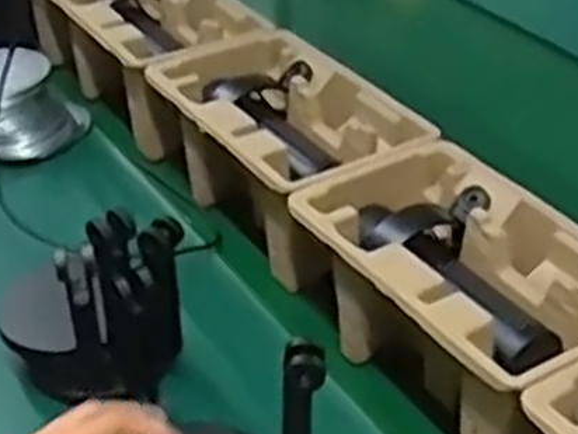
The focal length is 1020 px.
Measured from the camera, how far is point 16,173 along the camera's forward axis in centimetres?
93.1

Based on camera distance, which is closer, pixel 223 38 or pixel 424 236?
pixel 424 236

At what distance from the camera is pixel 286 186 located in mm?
707

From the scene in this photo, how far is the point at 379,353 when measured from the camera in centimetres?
71.6

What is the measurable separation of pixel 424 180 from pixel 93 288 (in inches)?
10.32

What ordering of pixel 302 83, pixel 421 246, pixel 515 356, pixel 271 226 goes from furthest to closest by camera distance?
pixel 302 83 > pixel 271 226 > pixel 421 246 > pixel 515 356

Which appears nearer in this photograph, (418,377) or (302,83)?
(418,377)

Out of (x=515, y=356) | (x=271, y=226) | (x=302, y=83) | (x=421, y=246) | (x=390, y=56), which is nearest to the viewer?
(x=515, y=356)

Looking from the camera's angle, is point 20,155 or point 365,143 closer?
point 365,143

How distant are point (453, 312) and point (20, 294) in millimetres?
312

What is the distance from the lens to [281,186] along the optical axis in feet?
2.334

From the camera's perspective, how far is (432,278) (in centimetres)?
63.0

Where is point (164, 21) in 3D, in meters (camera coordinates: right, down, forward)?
(-0.124, -0.194, 1.009)

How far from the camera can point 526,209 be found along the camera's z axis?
69.4cm

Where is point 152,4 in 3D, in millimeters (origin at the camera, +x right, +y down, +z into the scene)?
(-136, -211, 1009)

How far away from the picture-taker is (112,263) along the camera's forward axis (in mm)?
617

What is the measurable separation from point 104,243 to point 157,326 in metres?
0.081

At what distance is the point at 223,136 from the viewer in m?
0.760

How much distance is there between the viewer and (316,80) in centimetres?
85.1

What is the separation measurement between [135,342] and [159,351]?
0.018m

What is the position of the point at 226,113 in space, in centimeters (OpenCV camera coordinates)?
(-5.0, -8.3, 80.8)

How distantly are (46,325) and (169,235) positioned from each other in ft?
0.381

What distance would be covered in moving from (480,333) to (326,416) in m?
0.109
